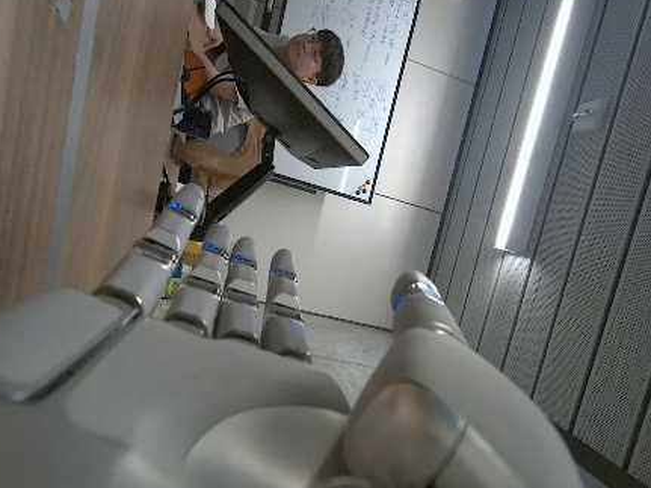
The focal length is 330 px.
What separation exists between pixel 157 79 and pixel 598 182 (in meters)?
1.739

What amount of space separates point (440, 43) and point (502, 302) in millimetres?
1665

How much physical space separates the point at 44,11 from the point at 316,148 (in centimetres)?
61.5

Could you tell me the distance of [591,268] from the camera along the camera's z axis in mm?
1439

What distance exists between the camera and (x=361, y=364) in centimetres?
170.1

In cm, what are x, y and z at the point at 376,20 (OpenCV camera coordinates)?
(29.9, -122.9, 208.0)

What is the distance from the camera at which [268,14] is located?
193.7cm

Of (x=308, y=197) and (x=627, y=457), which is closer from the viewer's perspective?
(x=627, y=457)

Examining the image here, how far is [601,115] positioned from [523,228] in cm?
53.1

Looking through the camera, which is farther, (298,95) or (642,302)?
(642,302)

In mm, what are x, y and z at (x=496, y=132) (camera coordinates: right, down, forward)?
(1053, -637, 2177)

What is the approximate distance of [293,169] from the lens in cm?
203.2

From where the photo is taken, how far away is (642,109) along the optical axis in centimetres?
140.1

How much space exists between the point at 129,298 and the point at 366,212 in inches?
91.97

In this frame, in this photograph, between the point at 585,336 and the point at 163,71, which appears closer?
the point at 163,71

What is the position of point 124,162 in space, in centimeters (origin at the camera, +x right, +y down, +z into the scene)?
(-22.0, -8.2, 35.8)

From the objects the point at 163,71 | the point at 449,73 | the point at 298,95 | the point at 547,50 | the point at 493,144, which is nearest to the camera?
the point at 163,71

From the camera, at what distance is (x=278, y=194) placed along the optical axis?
7.365ft

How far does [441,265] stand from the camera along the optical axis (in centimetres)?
238.1

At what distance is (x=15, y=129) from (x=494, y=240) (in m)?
2.124

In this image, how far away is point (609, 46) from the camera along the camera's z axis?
1602 mm

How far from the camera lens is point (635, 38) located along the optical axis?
1.499m

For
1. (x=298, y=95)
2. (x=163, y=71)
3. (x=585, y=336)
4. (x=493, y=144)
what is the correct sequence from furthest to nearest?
(x=493, y=144), (x=585, y=336), (x=298, y=95), (x=163, y=71)
